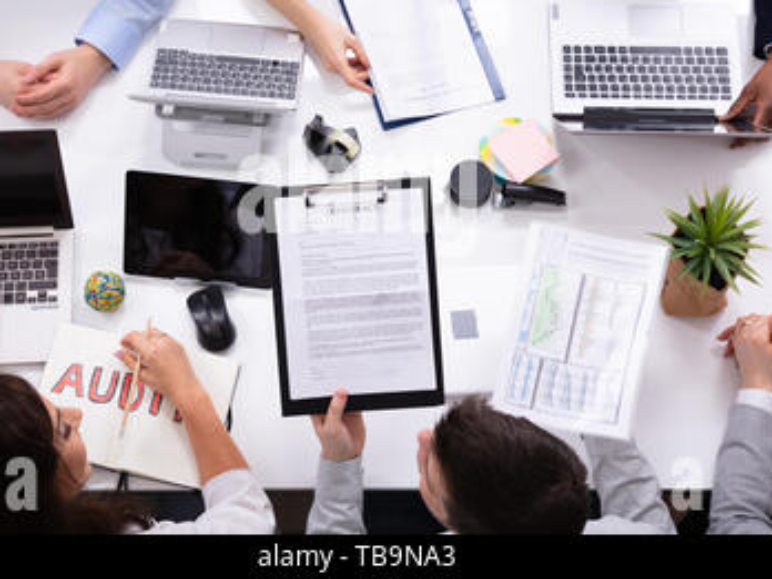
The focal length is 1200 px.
> Depth of the printed document on clipboard near (356, 296) from the viewer, in cm? Answer in JSON.
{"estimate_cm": 161}
> Is the pink sticky note near (522, 151) less than 400cm away from where the picture was taken? Answer in JSON.
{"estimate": true}
> Let me know the depth of the spiral notebook near (149, 411). In cm, please. Answer in JSON.
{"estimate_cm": 168}
